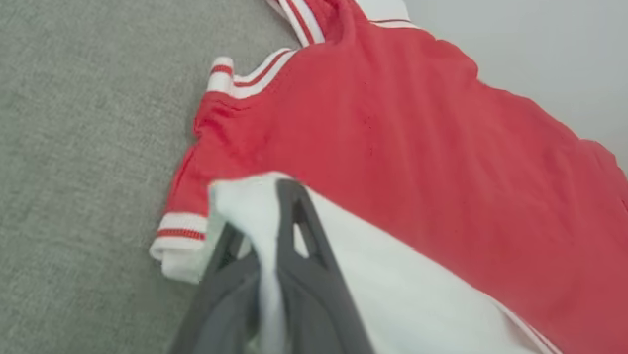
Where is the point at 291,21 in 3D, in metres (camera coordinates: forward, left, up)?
(0.291, 0.014, 0.095)

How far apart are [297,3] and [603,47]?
1.854 feet

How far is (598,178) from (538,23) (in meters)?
0.307

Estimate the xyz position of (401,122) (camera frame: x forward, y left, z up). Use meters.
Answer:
(0.290, -0.051, 0.032)

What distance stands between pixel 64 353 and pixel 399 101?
23.5 cm

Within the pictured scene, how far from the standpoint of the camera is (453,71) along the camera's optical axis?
0.382m

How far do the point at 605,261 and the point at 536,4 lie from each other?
0.407 metres

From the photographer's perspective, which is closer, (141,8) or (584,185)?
(141,8)

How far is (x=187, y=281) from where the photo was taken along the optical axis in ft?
0.530

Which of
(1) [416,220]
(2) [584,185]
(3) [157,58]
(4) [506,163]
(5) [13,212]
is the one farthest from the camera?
(2) [584,185]

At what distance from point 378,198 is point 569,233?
0.173 meters

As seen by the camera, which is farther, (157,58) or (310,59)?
(310,59)

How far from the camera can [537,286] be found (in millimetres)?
269

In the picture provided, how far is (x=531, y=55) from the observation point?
684mm

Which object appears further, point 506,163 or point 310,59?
point 506,163

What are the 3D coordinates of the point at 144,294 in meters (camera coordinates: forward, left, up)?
(0.152, 0.056, -0.039)

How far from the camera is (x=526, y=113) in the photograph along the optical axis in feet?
1.400

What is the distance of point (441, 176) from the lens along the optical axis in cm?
28.0

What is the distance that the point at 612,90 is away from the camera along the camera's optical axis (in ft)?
2.405

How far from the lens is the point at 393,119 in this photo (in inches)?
11.09

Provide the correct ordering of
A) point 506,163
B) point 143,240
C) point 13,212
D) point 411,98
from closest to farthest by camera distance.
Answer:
point 13,212
point 143,240
point 411,98
point 506,163

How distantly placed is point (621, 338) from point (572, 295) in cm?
3.8

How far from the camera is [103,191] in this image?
162mm
